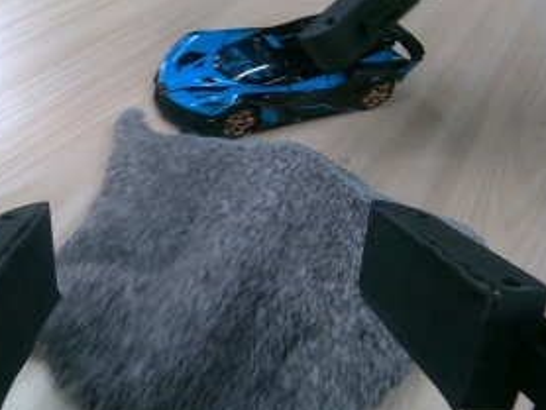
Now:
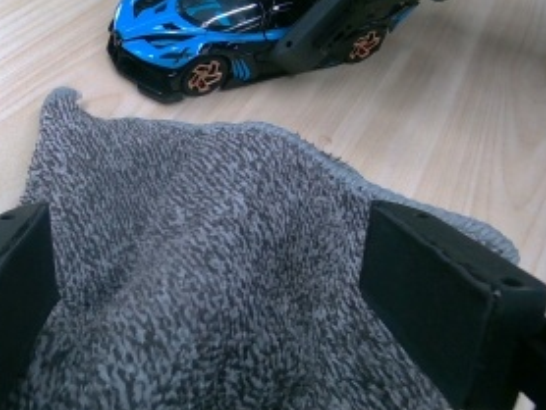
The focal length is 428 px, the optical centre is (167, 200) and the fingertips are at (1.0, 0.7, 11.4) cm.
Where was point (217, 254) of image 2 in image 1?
[253, 229]
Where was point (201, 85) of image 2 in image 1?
[235, 130]
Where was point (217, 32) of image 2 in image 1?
[249, 84]
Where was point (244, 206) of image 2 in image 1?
[275, 199]
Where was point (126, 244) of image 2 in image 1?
[181, 229]
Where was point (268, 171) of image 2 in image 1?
[294, 176]
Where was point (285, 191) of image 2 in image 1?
[307, 191]
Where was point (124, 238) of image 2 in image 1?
[180, 224]
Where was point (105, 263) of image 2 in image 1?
[165, 241]
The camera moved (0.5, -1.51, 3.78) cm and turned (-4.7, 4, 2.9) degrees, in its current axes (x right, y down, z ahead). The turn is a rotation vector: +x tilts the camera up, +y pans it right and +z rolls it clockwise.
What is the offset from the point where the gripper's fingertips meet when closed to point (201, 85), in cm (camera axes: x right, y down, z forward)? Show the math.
Same point in image 1: (235, 130)
Lens distortion: small
Corrected for the turn = (235, 130) rotated by (4.7, -4, -2.9) degrees = (201, 91)
Parallax in y = 91 - 85 = 6 px, too small to triangulate
Depth by eye ~ 19.3 cm
Right of the camera = (x - centre x) * depth / focal length = (201 - 167) * 19.3 / 428 = 1.5 cm
Down from the camera = (y - centre y) * depth / focal length = (85 - 200) * 19.3 / 428 = -5.2 cm
Offset = (right, down, depth) - fingertips = (1.5, -5.2, 19.3) - (1.0, 0.7, 11.4) = (0.5, -5.9, 7.9) cm
If I closed now, would that point be between the fingertips? no
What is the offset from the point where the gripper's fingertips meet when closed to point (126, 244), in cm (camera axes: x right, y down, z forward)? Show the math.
Same point in image 1: (181, 229)
Lens distortion: small
Corrected for the turn = (181, 229) rotated by (4.7, -4, -2.9) degrees = (152, 194)
Parallax in y = 194 - 244 = -50 px
Pixels from centre = 194 - 200 = -6 px
Depth = (focal length * move down - pixels from centre * move ahead) / parallax = (428 * (-1.51) - (-6) * 3.78) / (-50) = (-646.28 - (-22.68)) / (-50) = -623.6 / (-50) = 12.5 cm
Right of the camera = (x - centre x) * depth / focal length = (126 - 167) * 12.5 / 428 = -1.2 cm
Down from the camera = (y - centre y) * depth / focal length = (244 - 200) * 12.5 / 428 = 1.3 cm
Offset = (right, down, depth) - fingertips = (-1.2, 1.3, 12.5) - (1.0, 0.7, 11.4) = (-2.2, 0.6, 1.1) cm
If I closed now, would that point be between the fingertips? maybe
